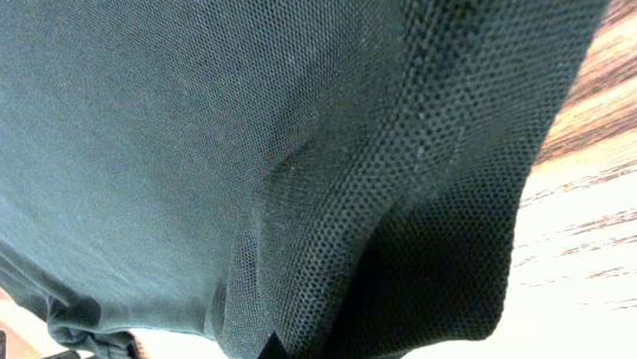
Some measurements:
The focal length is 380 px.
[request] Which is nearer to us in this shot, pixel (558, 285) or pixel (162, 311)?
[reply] pixel (558, 285)
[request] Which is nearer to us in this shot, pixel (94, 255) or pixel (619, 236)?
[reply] pixel (619, 236)
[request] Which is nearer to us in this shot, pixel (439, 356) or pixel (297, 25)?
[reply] pixel (297, 25)
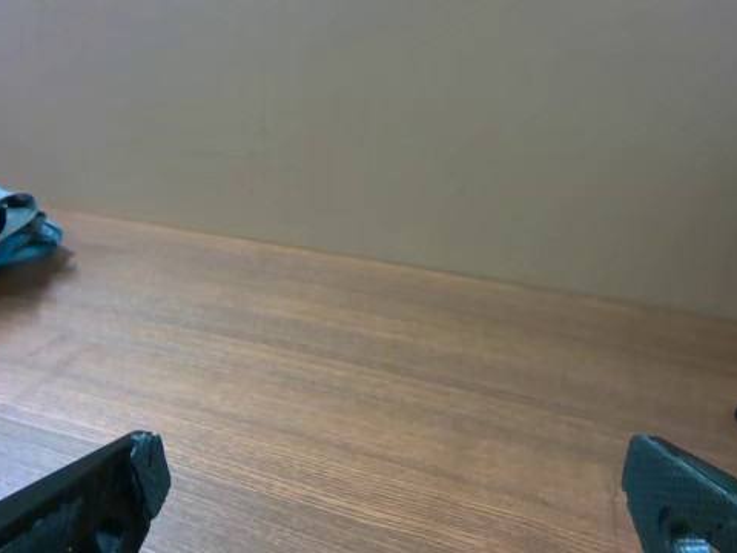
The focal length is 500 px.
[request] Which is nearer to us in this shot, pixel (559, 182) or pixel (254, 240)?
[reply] pixel (559, 182)
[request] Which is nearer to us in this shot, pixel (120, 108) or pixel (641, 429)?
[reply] pixel (641, 429)
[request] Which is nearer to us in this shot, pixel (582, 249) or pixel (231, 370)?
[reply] pixel (231, 370)
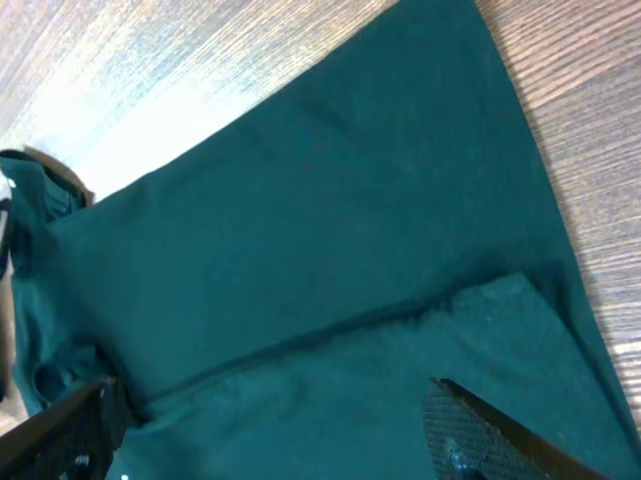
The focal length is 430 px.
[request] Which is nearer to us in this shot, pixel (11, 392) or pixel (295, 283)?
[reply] pixel (295, 283)
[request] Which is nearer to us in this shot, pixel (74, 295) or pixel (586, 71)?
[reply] pixel (586, 71)
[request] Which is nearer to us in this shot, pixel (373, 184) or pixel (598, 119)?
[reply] pixel (598, 119)
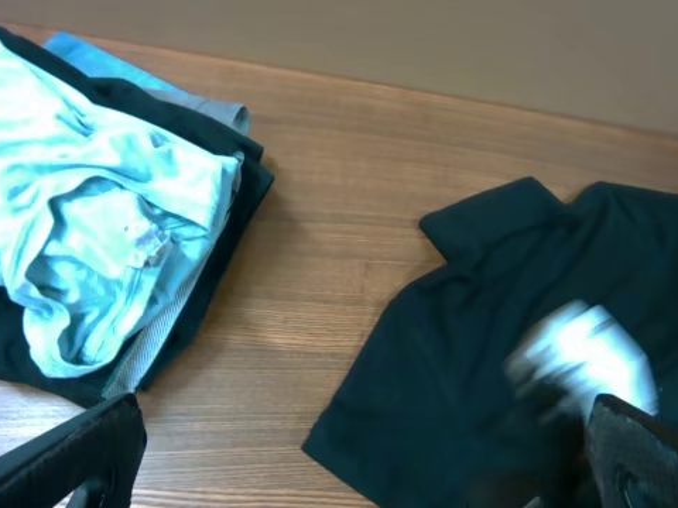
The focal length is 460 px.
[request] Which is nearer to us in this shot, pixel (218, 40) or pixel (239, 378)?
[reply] pixel (239, 378)
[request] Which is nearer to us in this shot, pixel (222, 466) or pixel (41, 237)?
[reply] pixel (41, 237)
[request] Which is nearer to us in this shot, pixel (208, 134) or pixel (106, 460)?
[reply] pixel (106, 460)
